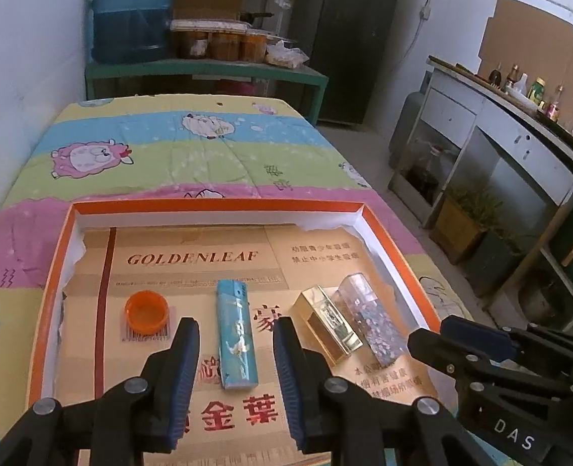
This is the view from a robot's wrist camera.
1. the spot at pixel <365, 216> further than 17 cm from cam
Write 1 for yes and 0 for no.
1
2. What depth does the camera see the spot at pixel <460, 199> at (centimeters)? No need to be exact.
About 122 cm from the camera.
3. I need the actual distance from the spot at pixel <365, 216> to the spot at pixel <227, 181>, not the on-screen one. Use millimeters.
165 mm
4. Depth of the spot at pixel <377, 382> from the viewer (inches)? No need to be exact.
Roughly 8 in.
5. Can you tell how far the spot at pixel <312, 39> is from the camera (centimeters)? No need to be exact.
The spot at pixel <312, 39> sits about 171 cm away.
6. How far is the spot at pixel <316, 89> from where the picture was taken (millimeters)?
Roughly 1035 mm from the viewpoint.
